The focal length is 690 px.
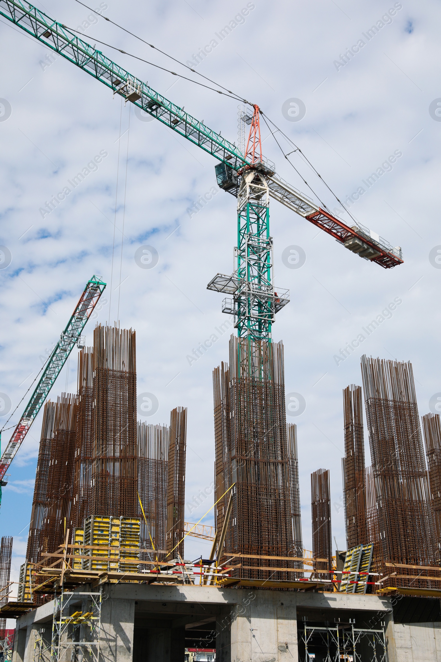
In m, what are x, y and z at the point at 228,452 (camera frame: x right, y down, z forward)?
(0.33, 5.27, 29.98)

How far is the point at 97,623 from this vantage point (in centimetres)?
2411

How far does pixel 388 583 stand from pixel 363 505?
5.72 m

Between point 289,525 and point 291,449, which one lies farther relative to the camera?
point 291,449

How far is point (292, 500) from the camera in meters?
39.2

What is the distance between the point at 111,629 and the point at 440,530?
52.8 ft

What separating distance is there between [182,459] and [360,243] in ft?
80.3

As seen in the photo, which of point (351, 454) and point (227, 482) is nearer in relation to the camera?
point (227, 482)

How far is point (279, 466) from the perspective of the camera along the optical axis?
96.8ft

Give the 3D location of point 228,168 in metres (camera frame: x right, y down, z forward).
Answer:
(0.54, -11.49, 48.88)

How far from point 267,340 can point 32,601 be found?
794 inches

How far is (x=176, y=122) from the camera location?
155 feet

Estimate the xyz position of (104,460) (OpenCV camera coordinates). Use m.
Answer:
(-4.93, 5.49, 29.39)

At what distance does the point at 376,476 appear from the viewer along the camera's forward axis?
29984 millimetres

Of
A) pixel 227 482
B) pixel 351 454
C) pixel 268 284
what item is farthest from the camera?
pixel 268 284

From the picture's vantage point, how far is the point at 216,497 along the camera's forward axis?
30.4m

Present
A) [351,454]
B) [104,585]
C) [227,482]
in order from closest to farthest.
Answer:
[104,585] < [227,482] < [351,454]

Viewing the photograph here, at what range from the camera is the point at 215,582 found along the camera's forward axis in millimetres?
28188

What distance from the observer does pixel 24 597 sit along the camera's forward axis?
32.4m

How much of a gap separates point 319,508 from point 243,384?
589 inches

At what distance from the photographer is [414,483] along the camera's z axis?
30.2m

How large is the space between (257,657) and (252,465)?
288 inches

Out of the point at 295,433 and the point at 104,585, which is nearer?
the point at 104,585
